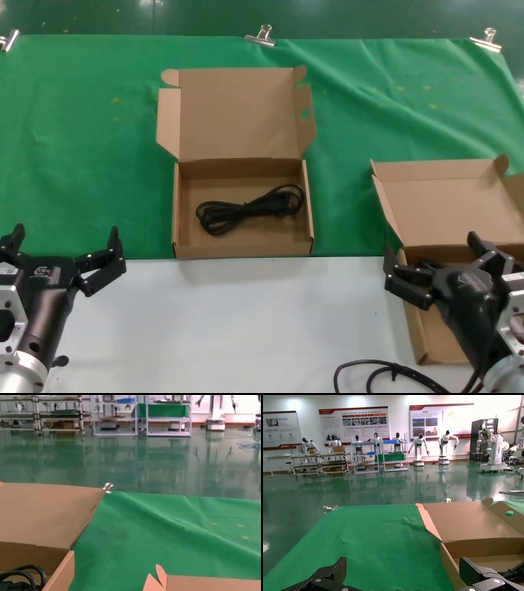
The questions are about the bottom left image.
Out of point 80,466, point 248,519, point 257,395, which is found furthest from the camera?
point 257,395

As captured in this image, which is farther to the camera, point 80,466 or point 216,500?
point 80,466

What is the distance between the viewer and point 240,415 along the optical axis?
218.66 inches

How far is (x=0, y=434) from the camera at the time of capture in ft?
18.69

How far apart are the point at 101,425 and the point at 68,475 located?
2.32 metres

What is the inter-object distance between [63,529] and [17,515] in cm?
11.2

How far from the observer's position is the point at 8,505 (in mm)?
593

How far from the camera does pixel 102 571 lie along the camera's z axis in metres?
0.49

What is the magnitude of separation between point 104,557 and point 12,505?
8.61 inches

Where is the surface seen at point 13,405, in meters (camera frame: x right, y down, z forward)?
(-2.341, -1.765, 5.911)

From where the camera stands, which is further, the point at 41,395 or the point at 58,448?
the point at 41,395

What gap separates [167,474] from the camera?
3.42 m

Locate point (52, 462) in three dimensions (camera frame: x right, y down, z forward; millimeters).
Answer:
(-1056, -417, 3980)

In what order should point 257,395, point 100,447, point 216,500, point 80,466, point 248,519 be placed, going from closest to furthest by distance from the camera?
1. point 248,519
2. point 216,500
3. point 80,466
4. point 100,447
5. point 257,395

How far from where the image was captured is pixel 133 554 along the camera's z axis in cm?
54.0

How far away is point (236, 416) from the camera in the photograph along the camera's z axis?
5573mm

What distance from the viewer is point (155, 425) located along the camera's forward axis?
555.7 cm

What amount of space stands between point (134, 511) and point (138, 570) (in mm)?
208

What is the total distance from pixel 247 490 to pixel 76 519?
2746mm

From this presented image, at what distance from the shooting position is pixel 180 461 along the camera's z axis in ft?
12.87

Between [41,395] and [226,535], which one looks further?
[41,395]

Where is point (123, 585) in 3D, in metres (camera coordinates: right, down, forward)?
(-0.011, 0.146, 0.460)

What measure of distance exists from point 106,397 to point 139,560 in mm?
5124
